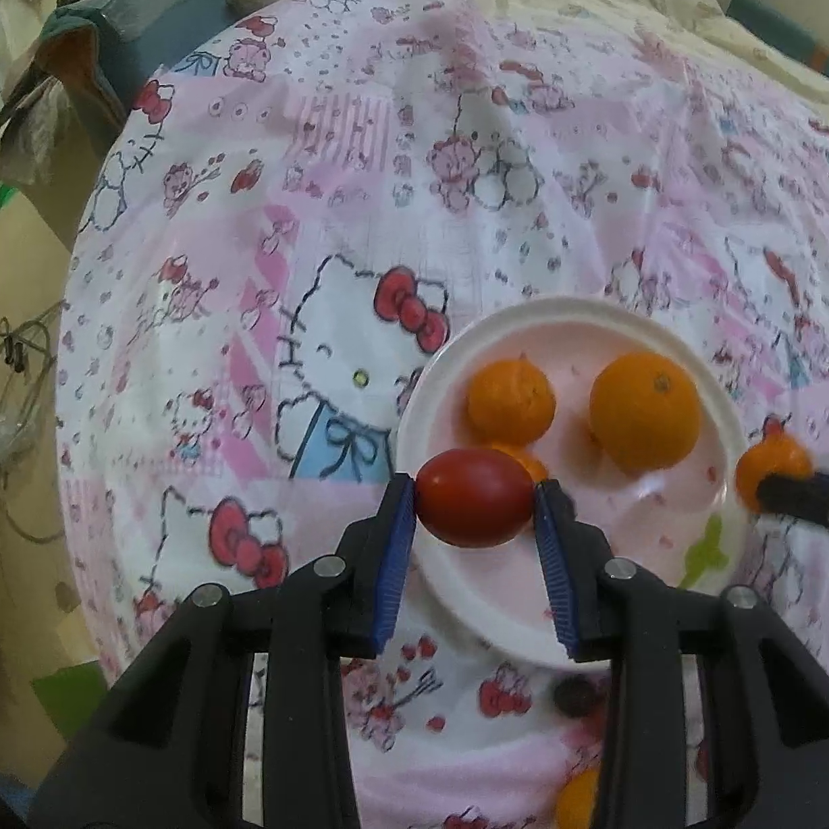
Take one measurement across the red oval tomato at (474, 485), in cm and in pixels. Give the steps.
Physical size ≈ 2.9 cm
Endpoints: (474, 448), (474, 547)
Size in pixels = 547 - 448 = 99 px
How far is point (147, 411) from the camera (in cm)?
17.1
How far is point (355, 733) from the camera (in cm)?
13.8
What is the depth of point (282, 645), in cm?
5.4
